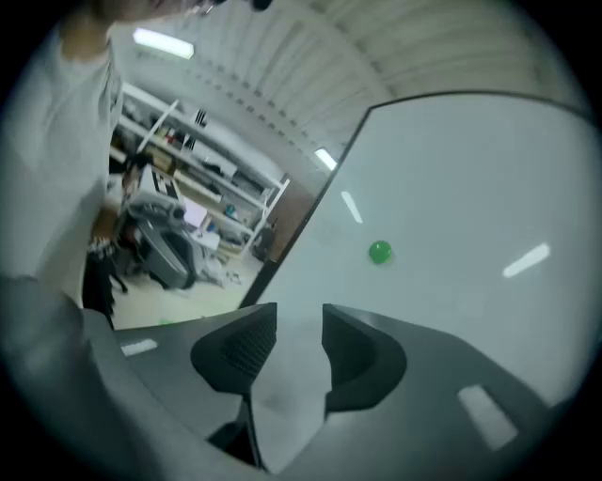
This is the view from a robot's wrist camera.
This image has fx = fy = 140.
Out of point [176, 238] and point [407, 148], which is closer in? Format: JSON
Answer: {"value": "point [176, 238]"}
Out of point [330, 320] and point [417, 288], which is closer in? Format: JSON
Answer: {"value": "point [330, 320]"}
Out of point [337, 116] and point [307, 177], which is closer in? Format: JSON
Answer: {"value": "point [337, 116]"}
